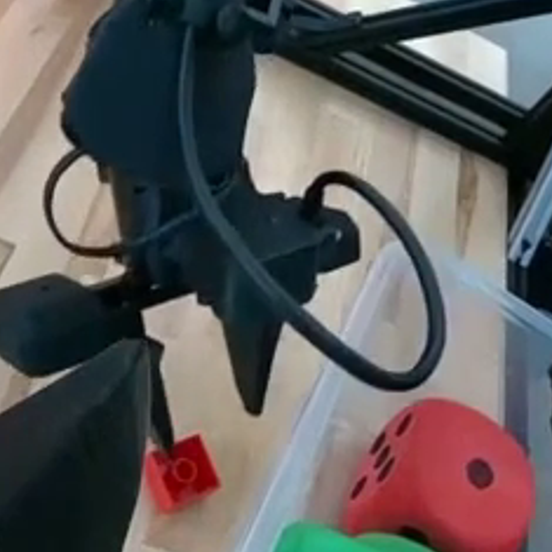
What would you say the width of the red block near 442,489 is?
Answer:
9.5 centimeters
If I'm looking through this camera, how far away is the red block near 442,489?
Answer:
40.4 centimeters
